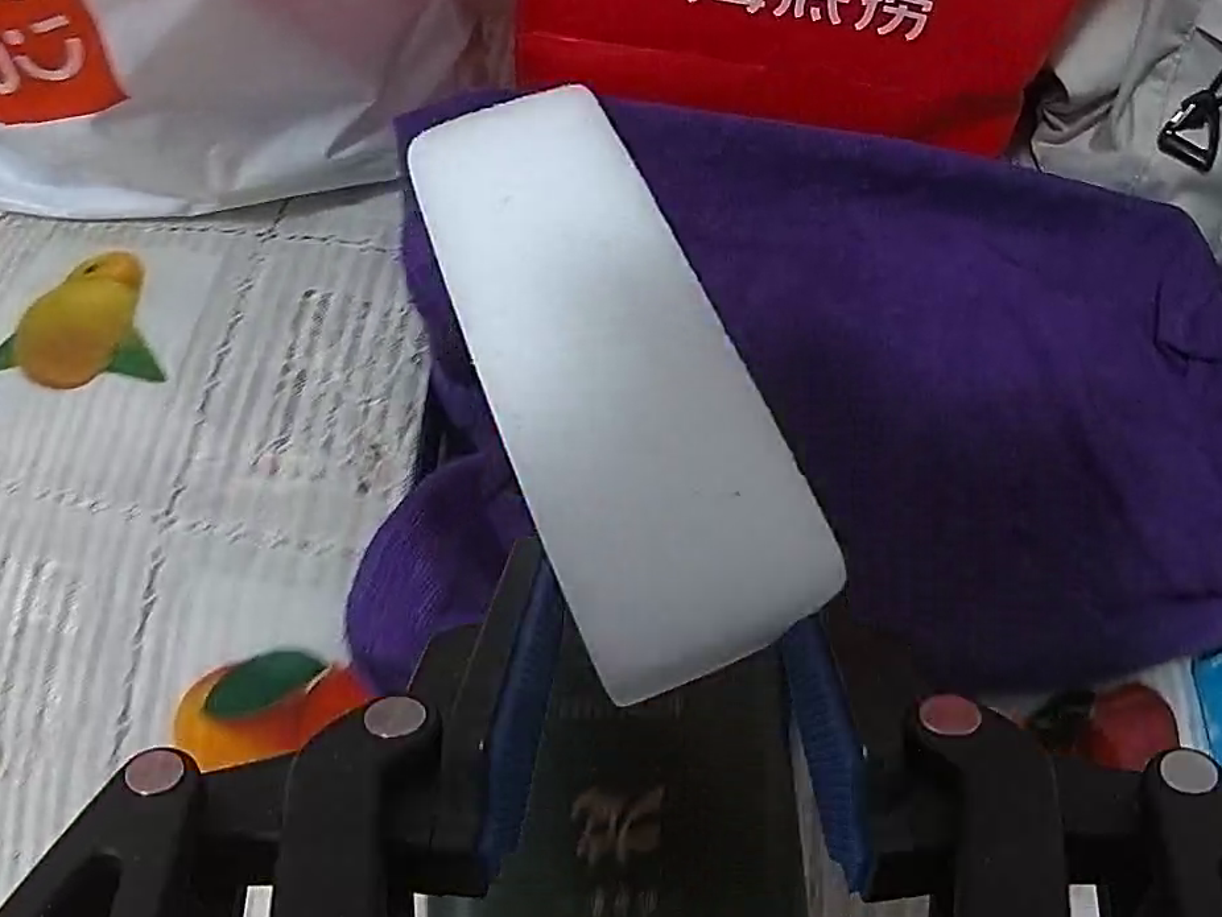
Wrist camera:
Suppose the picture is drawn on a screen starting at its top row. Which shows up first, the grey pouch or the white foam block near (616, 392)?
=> the grey pouch
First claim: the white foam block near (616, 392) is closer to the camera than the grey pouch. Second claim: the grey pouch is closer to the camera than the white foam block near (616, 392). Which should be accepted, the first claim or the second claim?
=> the first claim
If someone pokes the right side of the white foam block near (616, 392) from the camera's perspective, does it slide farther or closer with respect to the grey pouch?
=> farther
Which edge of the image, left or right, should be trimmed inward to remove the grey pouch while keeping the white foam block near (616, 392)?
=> right
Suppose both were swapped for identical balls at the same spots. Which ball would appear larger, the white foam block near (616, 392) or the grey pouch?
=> the white foam block
